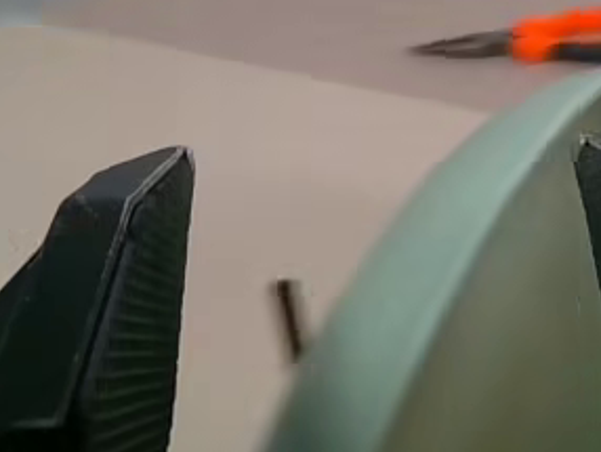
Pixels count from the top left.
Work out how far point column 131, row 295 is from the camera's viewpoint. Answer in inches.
2.9in.
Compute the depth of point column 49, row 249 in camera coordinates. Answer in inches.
About 2.9in from the camera.
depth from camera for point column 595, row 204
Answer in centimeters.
9.5cm from the camera.
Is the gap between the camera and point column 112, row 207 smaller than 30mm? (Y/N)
N
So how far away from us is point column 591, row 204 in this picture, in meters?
Depth: 0.097m.
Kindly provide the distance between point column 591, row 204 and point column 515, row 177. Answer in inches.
0.5in or so.
